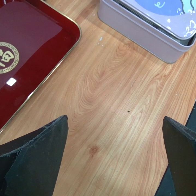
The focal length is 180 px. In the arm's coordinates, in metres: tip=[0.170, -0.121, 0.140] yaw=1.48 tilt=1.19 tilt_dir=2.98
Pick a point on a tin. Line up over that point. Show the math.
Tin: at (139, 34)
Spot straight below the gripper: (100, 137)
Error right in the image: about 0.061 m
Error up in the image: about 0.178 m
Image right, in the arm's axes = (cos(yaw), sin(yaw)) = (cos(1.48), sin(1.48)) = (0.091, 0.996)
Image up, in the arm's axes = (-sin(yaw), cos(yaw)) = (-0.996, 0.091)
Move = error right * image right + error up * image up = 0.061 * (0.091, 0.996) + 0.178 * (-0.996, 0.091) = (-0.172, 0.077) m
Goal = tip + move = (0.170, -0.121) + (-0.172, 0.077) = (-0.002, -0.044) m
Distance to move = sqrt((-0.172)^2 + 0.077^2) = 0.188 m
Lined up before moving (within 0.02 m)? 0.188 >= 0.02, so no
